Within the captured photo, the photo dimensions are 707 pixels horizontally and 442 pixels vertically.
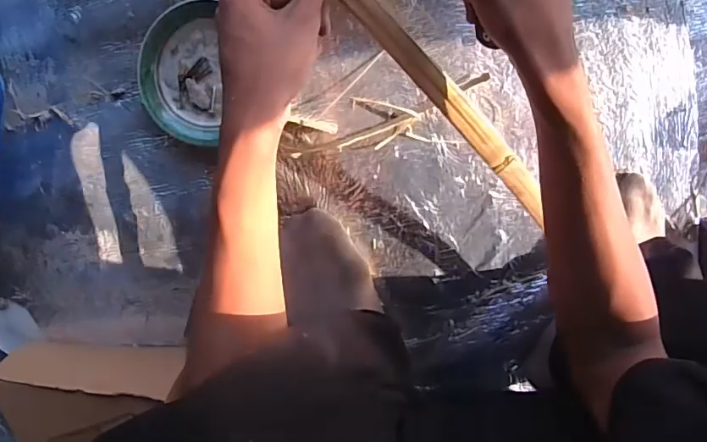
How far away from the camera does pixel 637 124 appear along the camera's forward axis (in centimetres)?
45.0

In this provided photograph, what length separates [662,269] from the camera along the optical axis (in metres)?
0.445

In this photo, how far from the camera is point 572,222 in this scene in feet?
1.086

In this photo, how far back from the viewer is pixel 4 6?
432mm

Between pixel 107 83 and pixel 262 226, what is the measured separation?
26.0 cm

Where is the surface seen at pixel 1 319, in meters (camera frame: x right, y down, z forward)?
(-0.456, 0.154, 0.569)

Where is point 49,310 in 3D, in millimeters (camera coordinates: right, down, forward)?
(-370, 128, 565)

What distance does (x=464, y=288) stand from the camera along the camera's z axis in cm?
52.3

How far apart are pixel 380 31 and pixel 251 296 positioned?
0.211 m

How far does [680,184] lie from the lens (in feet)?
1.550

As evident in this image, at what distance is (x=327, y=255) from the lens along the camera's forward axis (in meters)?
0.484

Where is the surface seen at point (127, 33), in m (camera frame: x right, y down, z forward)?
(-0.220, -0.177, 0.447)

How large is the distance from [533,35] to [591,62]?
198mm

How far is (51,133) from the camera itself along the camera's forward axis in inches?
19.31

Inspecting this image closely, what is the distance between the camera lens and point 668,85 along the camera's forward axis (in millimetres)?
432
